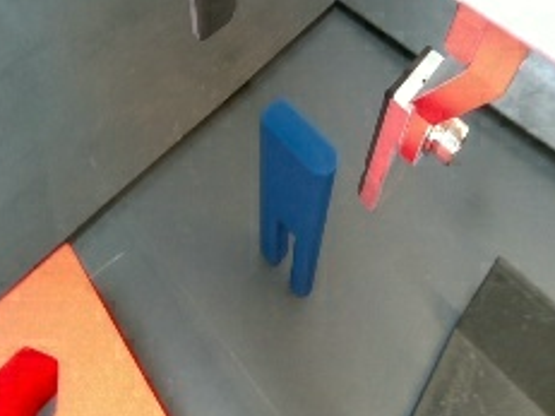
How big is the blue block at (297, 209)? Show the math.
Physical size ≈ 9.9 cm
Opposite edges: (297, 114), (297, 294)
Apparent size = 294 − 114 = 180 px
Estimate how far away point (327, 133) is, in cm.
30.4
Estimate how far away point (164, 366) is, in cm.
21.9
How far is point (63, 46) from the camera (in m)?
0.244
